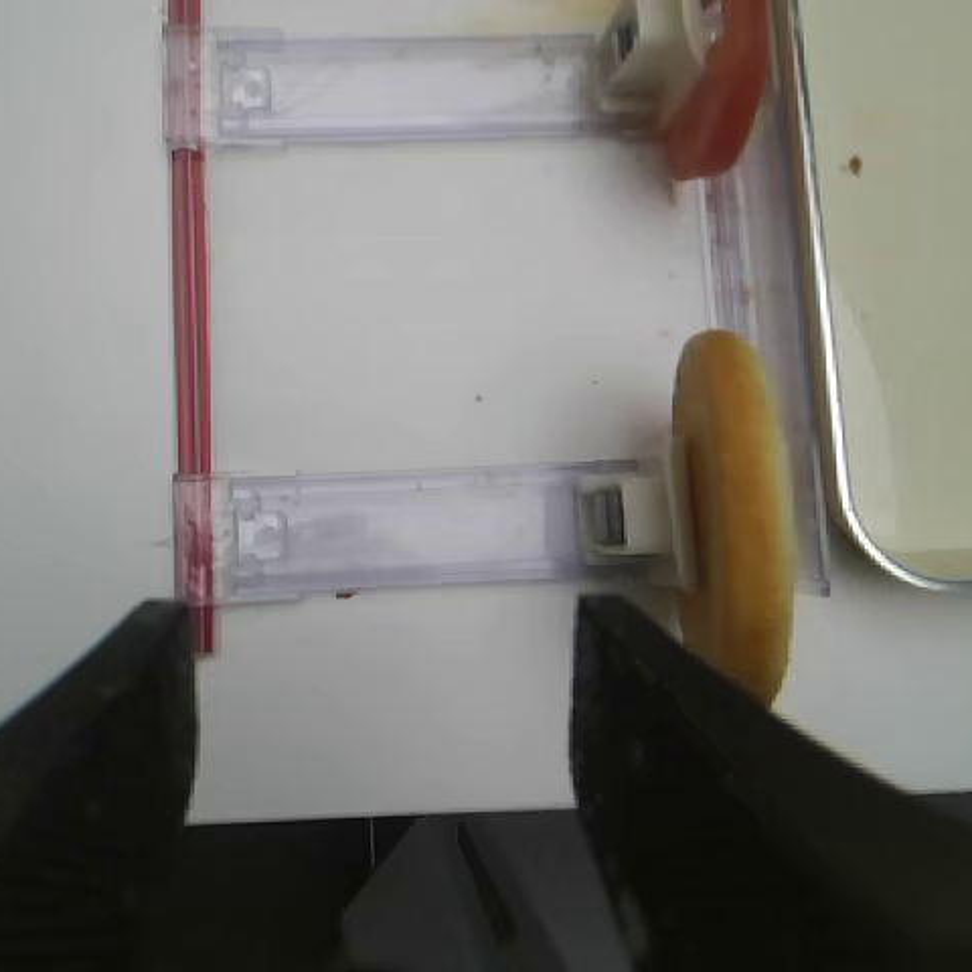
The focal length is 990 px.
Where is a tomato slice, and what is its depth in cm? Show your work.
Pixel: (707, 132)
Edge pixels: (700, 80), (757, 106)
Span in the image = sqrt((757 - 700)^2 + (106 - 80)^2) = 63 px
Actual span: about 1.7 cm
Depth = focal length * actual span / span in the image = 990 * 1.7 / 63 = 26.7 cm
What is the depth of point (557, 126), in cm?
31.5
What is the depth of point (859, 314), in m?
0.310
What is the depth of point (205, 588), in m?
0.294
